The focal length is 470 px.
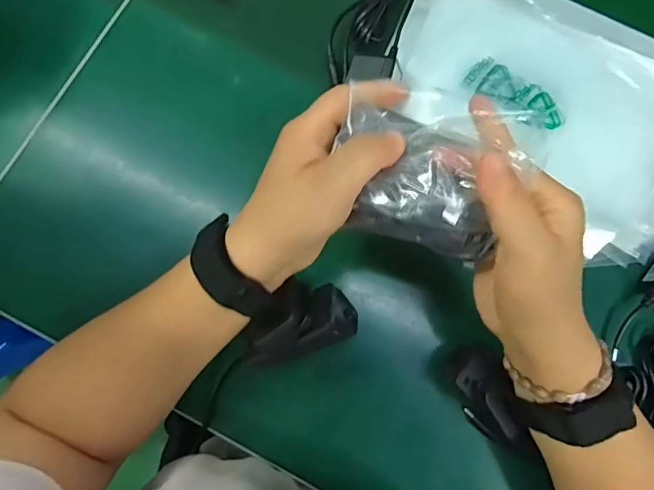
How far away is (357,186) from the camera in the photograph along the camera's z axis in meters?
0.239

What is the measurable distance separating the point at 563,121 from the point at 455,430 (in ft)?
0.833

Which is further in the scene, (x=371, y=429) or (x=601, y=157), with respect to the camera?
(x=371, y=429)

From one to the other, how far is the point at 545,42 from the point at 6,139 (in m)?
0.437

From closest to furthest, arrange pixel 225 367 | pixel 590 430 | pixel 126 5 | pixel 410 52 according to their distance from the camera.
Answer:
pixel 590 430
pixel 225 367
pixel 410 52
pixel 126 5

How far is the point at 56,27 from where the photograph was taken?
1.349 feet

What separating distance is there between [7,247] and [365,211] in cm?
31.6

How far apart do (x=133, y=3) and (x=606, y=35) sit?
1.310 feet

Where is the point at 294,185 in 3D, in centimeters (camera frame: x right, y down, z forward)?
(-1.6, -3.1, 24.2)

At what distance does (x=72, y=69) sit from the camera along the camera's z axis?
41.0 centimetres

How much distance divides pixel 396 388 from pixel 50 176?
330mm

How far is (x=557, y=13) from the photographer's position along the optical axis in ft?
1.184

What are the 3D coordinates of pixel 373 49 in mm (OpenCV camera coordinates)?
(40, -164, 386)

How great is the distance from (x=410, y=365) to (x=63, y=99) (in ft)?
1.187

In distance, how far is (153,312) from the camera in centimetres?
28.8

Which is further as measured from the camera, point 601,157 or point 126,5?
point 126,5

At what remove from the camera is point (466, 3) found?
376 mm

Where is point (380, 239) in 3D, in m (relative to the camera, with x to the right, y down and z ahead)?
(0.059, -0.006, 0.504)

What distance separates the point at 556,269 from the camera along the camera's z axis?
20.7 centimetres

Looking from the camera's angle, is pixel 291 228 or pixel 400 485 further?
pixel 400 485

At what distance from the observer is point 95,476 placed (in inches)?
12.63

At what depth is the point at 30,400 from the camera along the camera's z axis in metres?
0.293

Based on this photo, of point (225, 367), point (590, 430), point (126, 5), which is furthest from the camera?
point (126, 5)
